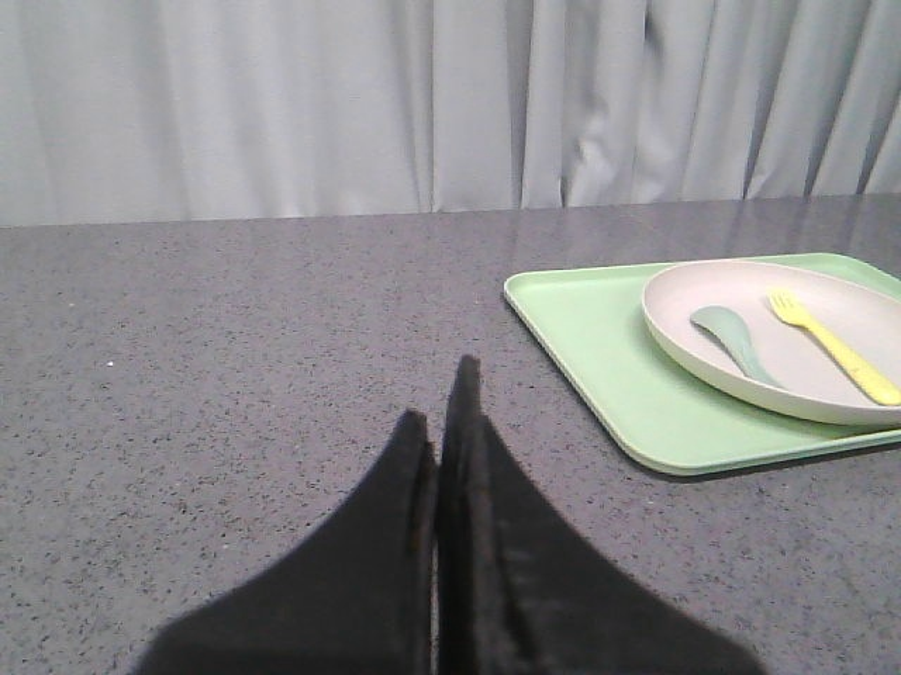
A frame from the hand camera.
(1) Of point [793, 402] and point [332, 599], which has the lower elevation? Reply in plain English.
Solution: Of point [793, 402] and point [332, 599], point [793, 402] is lower.
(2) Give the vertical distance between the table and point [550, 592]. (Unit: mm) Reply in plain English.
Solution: Relative to the table, the height of point [550, 592] is 209 millimeters.
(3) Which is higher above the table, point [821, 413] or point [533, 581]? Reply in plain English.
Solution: Of point [821, 413] and point [533, 581], point [533, 581] is higher.
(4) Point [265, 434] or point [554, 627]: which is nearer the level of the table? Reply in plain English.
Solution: The one that's lower is point [265, 434].
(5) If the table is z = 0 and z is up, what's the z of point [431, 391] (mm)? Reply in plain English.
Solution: Measured up from the table, point [431, 391] is at 0 millimeters.
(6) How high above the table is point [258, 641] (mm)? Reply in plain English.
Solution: Relative to the table, the height of point [258, 641] is 213 millimeters.
